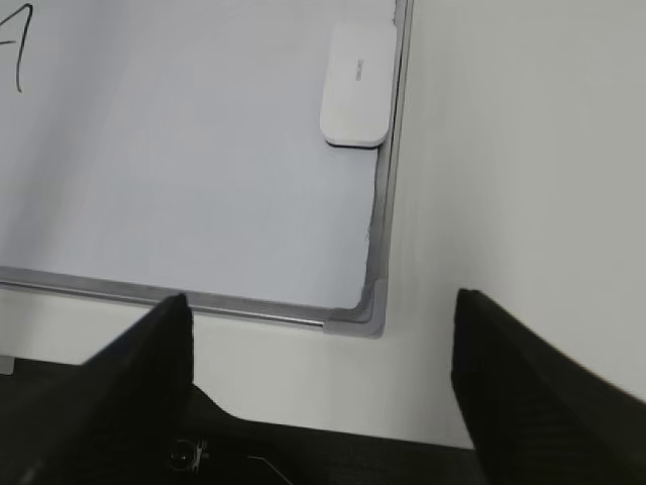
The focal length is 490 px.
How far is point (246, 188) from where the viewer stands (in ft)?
1.465

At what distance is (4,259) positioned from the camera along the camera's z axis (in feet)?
1.435

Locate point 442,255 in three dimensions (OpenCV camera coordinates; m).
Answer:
(0.098, 0.026, 0.415)

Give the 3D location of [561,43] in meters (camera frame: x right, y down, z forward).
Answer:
(0.230, -0.175, 0.487)

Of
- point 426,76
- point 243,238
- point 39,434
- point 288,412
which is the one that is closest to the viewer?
point 39,434

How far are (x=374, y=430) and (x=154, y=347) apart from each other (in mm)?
310

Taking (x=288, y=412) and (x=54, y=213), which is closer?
(x=288, y=412)

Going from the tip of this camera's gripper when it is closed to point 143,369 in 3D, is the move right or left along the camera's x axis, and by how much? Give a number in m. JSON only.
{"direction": "left", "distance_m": 0.032}

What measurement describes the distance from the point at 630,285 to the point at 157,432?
40.1 centimetres

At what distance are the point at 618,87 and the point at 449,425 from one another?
34.2 centimetres

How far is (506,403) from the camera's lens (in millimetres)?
90

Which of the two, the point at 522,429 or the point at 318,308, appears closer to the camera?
the point at 522,429

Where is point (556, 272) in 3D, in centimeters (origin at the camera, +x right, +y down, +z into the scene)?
(18.7, 3.9, 40.2)

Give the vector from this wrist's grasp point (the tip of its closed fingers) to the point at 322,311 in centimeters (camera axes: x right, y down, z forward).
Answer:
(-0.1, 4.5, 27.4)

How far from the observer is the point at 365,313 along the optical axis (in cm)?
39.2

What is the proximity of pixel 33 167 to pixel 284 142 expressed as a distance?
0.777 feet

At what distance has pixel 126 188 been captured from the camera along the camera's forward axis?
1.488ft

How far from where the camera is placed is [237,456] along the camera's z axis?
3.268 ft

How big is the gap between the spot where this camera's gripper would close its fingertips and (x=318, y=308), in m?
0.281

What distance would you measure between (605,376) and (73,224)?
1.482 feet

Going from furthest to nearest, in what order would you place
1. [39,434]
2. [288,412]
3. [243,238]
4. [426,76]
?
[426,76] > [243,238] > [288,412] > [39,434]

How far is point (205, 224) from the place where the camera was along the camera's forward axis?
0.435m

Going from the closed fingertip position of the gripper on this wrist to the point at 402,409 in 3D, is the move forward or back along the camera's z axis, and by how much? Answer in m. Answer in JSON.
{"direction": "forward", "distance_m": 0.252}

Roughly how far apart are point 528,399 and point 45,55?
1.911ft

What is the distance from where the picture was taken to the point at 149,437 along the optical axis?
9.4 cm

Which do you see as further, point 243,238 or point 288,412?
point 243,238

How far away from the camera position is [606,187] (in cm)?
42.6
